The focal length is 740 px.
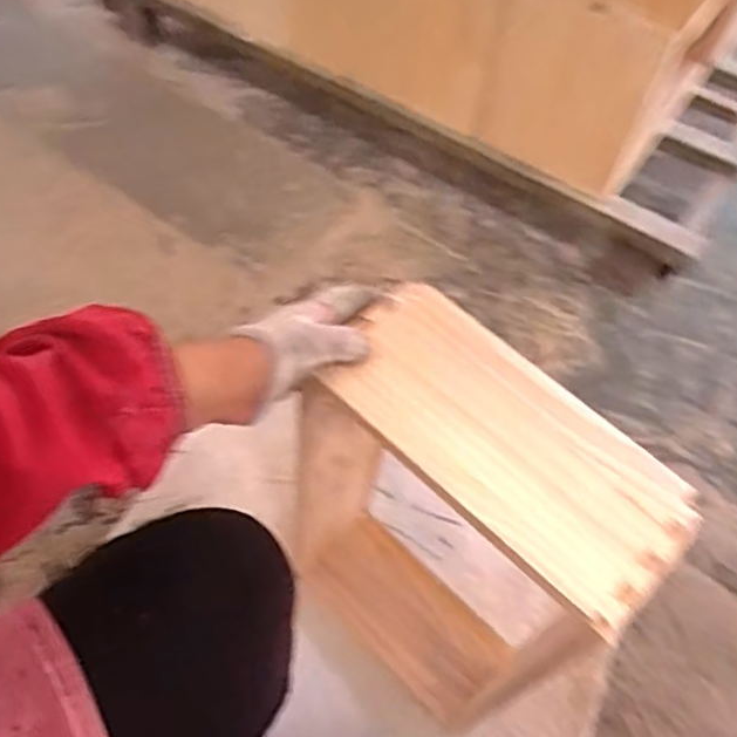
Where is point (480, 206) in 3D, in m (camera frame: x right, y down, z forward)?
(0.198, -0.284, 1.308)

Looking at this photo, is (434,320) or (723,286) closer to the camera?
(434,320)

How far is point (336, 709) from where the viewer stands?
2.704 ft

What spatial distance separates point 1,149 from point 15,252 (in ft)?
0.633

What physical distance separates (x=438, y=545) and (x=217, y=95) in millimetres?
998

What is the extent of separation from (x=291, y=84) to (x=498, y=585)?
1.022 metres

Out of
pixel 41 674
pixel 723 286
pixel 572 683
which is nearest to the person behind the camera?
pixel 41 674

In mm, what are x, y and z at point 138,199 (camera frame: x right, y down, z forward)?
(-416, -306, 1356)

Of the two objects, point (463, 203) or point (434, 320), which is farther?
point (463, 203)

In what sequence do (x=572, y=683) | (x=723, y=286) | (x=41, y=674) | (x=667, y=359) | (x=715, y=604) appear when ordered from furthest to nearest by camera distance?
(x=723, y=286)
(x=667, y=359)
(x=715, y=604)
(x=572, y=683)
(x=41, y=674)

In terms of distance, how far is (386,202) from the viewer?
52.06 inches

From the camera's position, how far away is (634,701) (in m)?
0.864

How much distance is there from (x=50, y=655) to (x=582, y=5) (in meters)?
0.938

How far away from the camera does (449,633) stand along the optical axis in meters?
0.871

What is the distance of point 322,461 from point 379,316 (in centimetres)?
19.0

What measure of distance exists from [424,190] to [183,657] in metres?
0.993

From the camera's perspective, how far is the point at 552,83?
1.056 m

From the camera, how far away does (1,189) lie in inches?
53.05

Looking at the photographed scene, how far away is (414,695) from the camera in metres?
0.830

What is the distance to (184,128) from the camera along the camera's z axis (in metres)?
1.415

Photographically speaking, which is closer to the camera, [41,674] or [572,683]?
[41,674]

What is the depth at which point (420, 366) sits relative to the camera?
20.49 inches

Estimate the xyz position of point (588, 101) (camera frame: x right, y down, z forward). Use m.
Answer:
(0.309, -0.374, 1.044)
